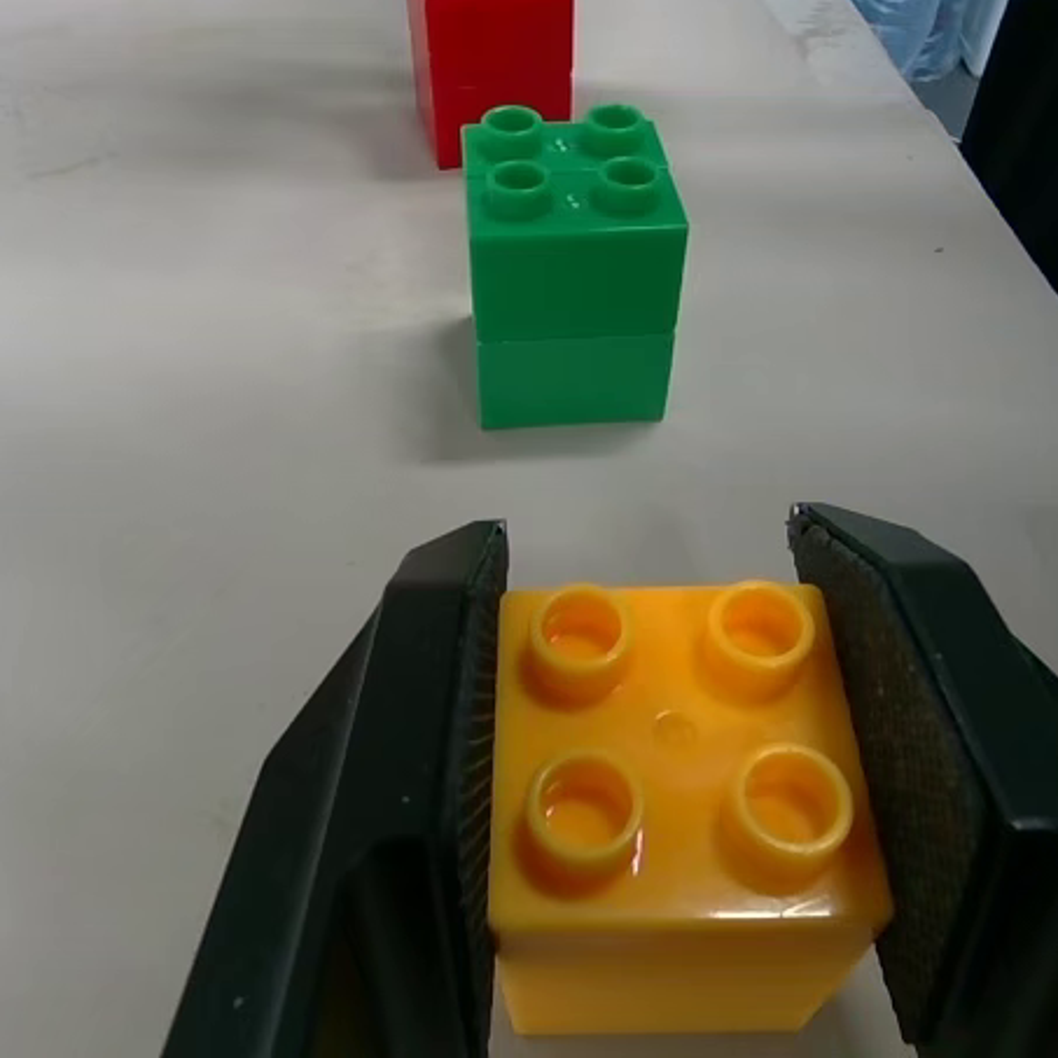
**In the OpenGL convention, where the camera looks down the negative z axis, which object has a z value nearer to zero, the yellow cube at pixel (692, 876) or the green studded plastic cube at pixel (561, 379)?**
the yellow cube

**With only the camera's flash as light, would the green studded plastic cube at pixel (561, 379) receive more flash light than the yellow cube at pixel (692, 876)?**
no

